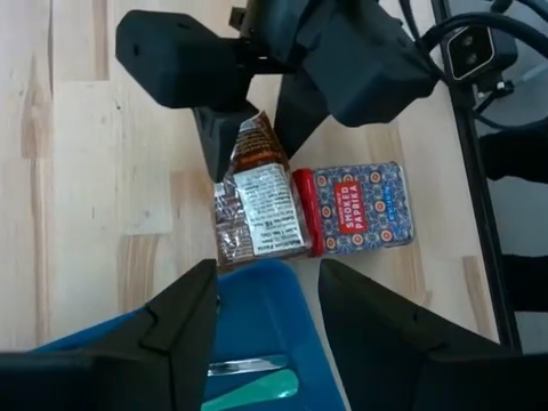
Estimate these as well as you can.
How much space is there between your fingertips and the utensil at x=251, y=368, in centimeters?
About 19.1 centimeters.
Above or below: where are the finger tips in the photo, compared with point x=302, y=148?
Below.
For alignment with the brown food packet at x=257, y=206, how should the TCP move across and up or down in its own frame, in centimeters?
Right 0.4 centimeters, down 3.3 centimeters.
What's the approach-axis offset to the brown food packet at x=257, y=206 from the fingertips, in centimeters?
About 15.4 centimeters.
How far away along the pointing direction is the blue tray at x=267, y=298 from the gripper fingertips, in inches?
About 5.8 inches.
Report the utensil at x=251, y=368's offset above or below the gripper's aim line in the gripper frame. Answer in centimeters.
Down 14.9 centimeters.
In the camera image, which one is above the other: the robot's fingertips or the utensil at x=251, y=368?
The robot's fingertips.
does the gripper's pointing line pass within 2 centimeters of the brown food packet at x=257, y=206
No.
